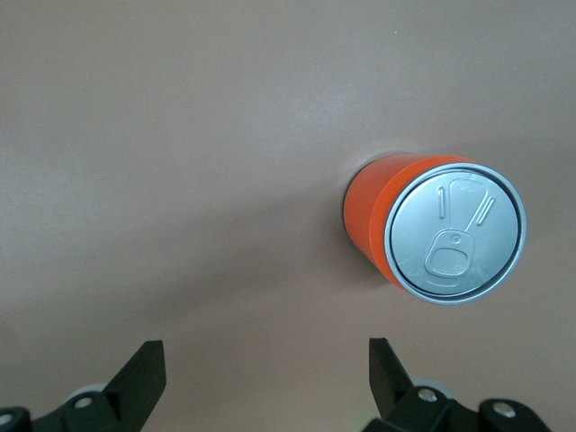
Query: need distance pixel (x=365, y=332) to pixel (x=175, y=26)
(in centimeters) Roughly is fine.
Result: Roughly 60 cm in a straight line.
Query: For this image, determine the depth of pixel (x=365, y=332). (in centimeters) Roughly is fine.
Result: Estimated at 63 cm.
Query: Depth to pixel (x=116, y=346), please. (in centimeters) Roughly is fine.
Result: About 62 cm.
